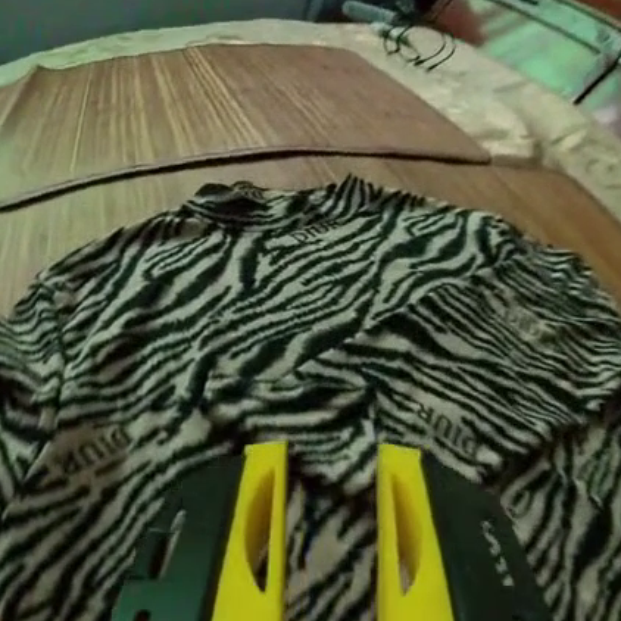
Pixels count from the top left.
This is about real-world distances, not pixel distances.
**What is the Euclidean distance between the spot at pixel [34, 487] and the spot at pixel [102, 239]? Answer in a sentence.**
Taking depth into account, the spot at pixel [34, 487] and the spot at pixel [102, 239] are 343mm apart.

**Please tell me the depth of the spot at pixel [364, 156] as seen from the camera. Answer in a sentence.**
The range from the camera to the spot at pixel [364, 156] is 792mm.

**depth from camera for the spot at pixel [367, 161]
Answer in a sentence.**
The distance from the camera to the spot at pixel [367, 161] is 781mm.

**Determine whether the spot at pixel [34, 487] or the spot at pixel [102, 239] is closer to the camera. Answer in a sentence.**
Out of the spot at pixel [34, 487] and the spot at pixel [102, 239], closest to the camera is the spot at pixel [34, 487].

**Range to the spot at pixel [590, 181]? Answer in a sentence.**
From where the picture was taken, the spot at pixel [590, 181] is about 993mm away.

**Please report the distance between the lens and the spot at pixel [330, 611]. Answer in a sentence.**
From where the picture was taken, the spot at pixel [330, 611] is about 263mm away.

**Estimate how far from the lens the spot at pixel [387, 99] is. Answer in a sentence.**
The spot at pixel [387, 99] has a depth from the camera of 1093mm.

